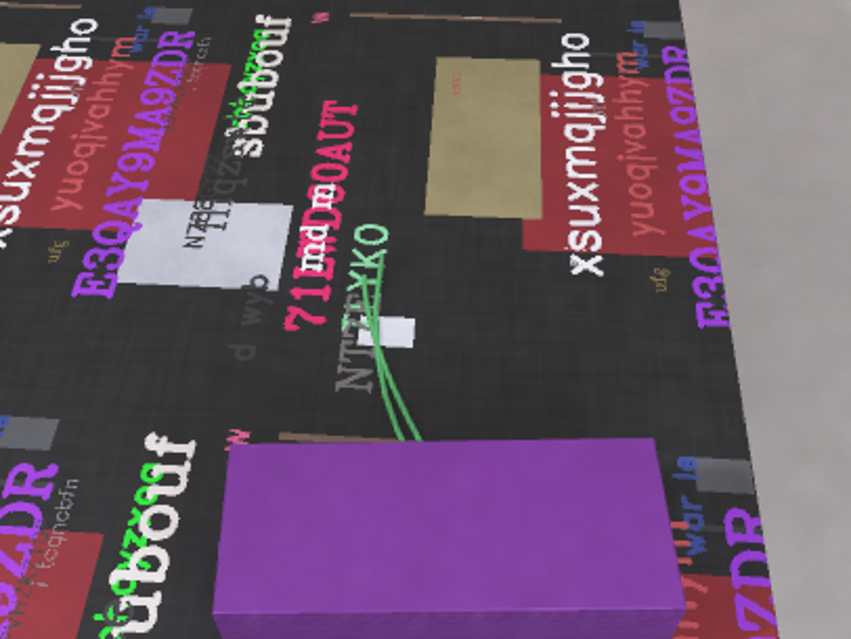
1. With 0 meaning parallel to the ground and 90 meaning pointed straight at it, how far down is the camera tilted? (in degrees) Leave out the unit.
53
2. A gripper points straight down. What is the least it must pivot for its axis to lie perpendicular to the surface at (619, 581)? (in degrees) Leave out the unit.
0
